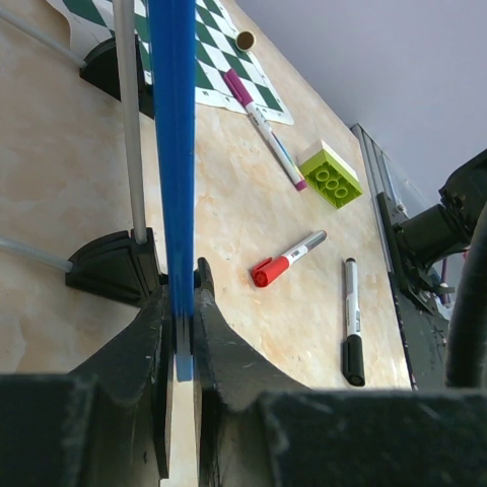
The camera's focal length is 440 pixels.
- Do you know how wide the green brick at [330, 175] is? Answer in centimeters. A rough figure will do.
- 4 cm.
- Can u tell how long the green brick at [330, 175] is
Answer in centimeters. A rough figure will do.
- 7 cm.
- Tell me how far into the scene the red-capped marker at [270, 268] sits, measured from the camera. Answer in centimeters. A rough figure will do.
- 30 cm.
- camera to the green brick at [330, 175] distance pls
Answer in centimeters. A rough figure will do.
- 45 cm.
